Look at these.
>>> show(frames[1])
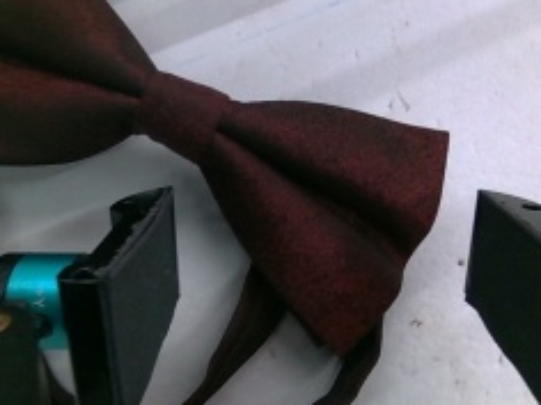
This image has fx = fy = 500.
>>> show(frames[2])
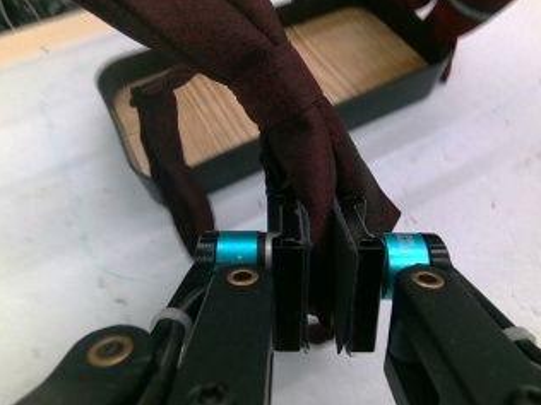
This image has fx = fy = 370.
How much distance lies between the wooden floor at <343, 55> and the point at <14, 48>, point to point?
267 mm

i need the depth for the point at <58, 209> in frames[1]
121 mm

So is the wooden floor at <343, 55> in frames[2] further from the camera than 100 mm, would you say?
yep

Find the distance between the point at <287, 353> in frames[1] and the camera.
121 mm

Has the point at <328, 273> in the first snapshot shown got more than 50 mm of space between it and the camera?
yep

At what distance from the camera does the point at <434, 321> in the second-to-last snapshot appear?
128 mm

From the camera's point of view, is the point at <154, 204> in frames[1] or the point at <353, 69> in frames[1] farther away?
the point at <353, 69> in frames[1]

